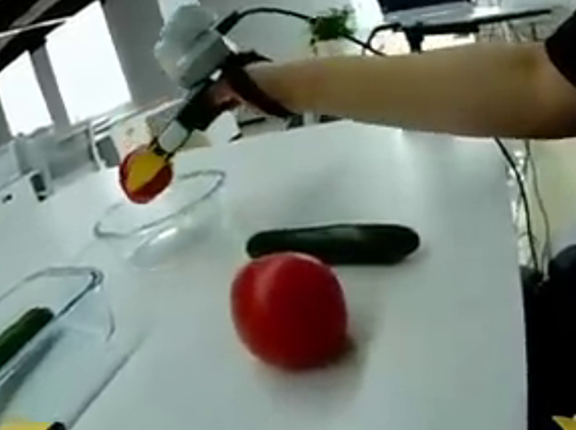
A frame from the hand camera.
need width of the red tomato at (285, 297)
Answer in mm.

68 mm

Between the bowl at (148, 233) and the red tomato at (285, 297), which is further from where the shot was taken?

the bowl

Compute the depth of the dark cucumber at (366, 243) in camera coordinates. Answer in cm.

34.0 cm

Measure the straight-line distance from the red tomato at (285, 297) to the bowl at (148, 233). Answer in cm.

22.6 cm

